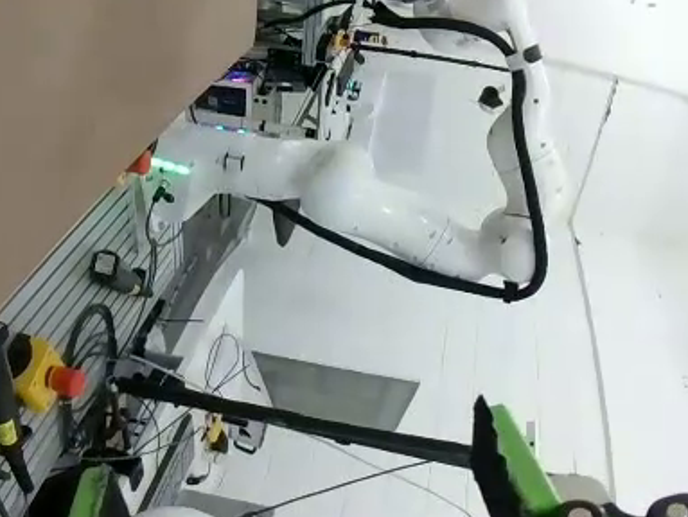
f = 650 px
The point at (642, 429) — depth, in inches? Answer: 135 inches
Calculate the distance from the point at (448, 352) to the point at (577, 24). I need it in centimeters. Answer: 250 centimeters
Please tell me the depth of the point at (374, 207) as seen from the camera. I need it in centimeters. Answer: 106 centimeters
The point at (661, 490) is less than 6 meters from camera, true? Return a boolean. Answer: true
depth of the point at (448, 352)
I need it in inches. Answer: 153 inches
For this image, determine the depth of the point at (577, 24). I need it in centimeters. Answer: 428 centimeters
